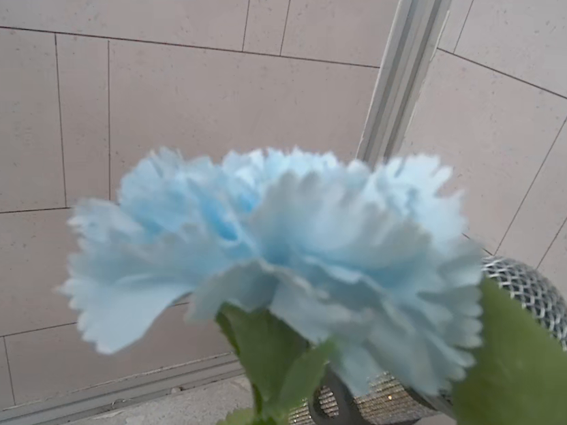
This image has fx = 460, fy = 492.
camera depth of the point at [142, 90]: 38 centimeters
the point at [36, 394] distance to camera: 46 centimeters
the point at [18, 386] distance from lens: 45 centimeters
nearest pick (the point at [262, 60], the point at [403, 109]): The point at [262, 60]
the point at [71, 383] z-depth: 48 centimeters
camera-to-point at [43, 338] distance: 44 centimeters
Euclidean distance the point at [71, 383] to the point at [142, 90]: 30 centimeters
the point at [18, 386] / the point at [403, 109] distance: 48 centimeters
